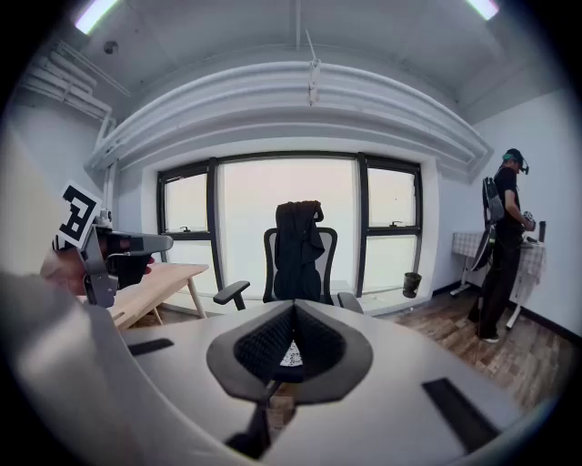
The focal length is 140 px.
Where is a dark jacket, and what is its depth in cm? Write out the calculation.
Location: (297, 241)
Edge pixels: (274, 250), (324, 251)
Apparent size = sqrt((324 - 274)^2 + (251 - 250)^2) = 50 px
Actual size ≈ 32.9 cm
Depth = focal length * actual size / apparent size = 140 * 32.9 / 50 = 92.1 cm
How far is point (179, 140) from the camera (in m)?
1.058
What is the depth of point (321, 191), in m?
1.444
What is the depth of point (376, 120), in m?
1.003
